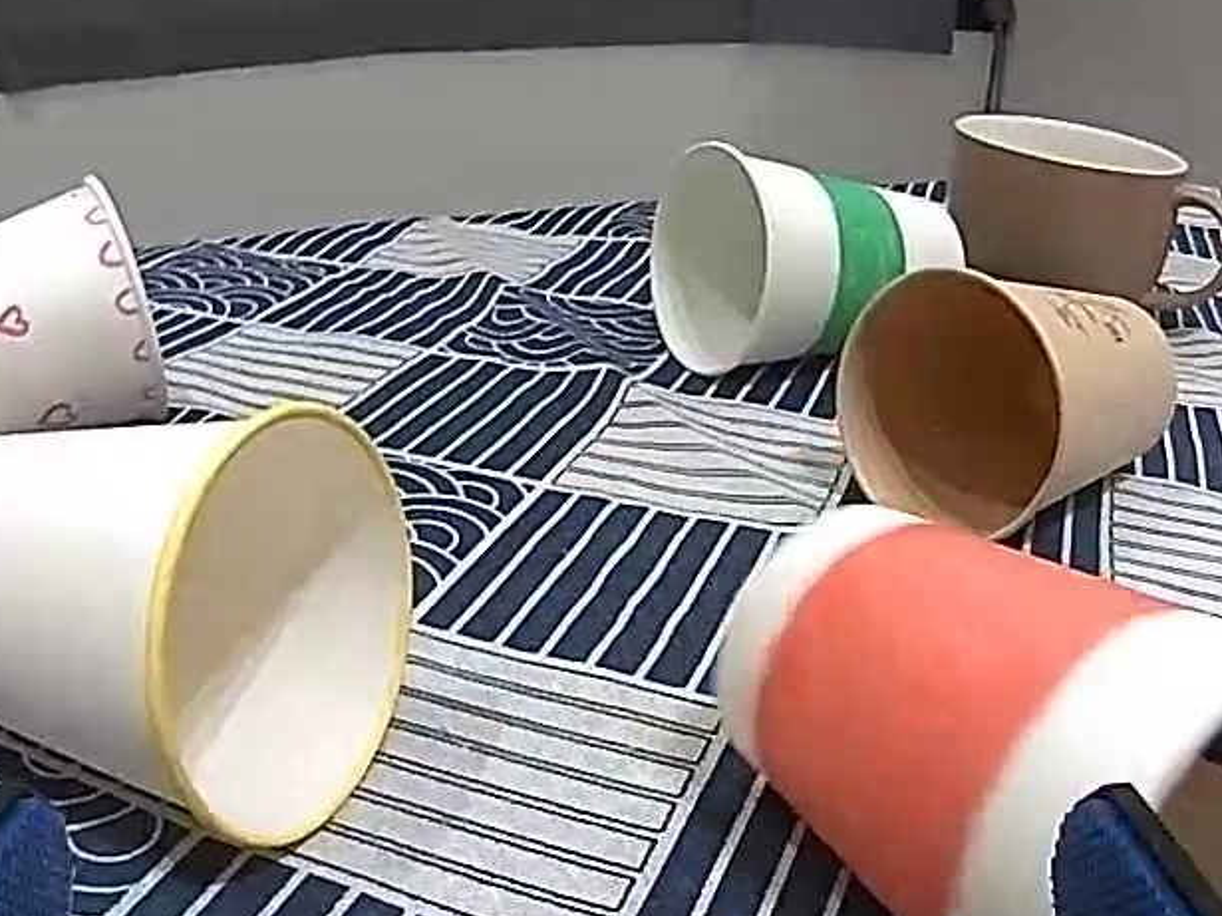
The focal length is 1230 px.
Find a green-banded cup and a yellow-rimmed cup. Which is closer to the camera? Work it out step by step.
Green-banded cup: pixel (789, 255), depth ~ 36.2 cm
Yellow-rimmed cup: pixel (144, 630), depth ~ 16.7 cm
Compare the depths: 16.7 < 36.2
Closer: yellow-rimmed cup
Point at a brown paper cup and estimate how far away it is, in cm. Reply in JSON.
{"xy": [1004, 400], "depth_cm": 32.6}
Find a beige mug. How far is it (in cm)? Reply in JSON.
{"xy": [1073, 211], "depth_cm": 42.7}
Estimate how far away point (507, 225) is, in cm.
55.6
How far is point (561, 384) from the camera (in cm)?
39.1
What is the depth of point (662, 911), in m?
0.19
